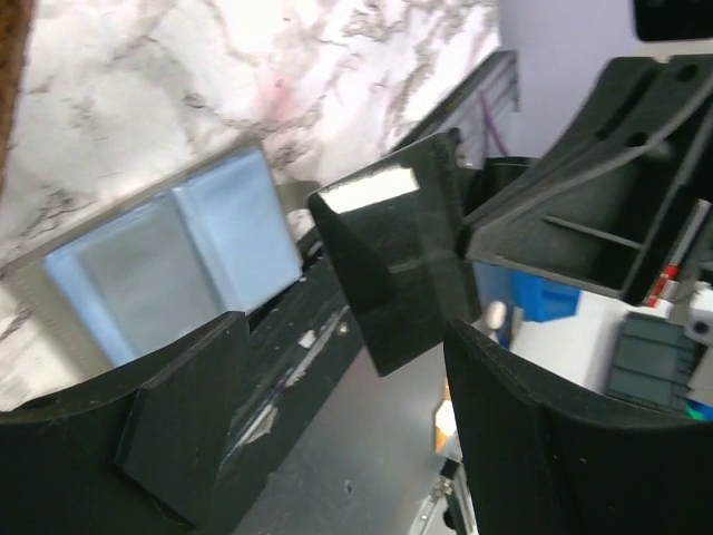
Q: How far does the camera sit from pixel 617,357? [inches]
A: Pixel 617,357 sits about 95.7 inches away.
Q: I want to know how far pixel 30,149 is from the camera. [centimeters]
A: It's 18.9 centimeters away.
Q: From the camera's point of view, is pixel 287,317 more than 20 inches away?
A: no
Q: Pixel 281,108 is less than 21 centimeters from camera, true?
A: no
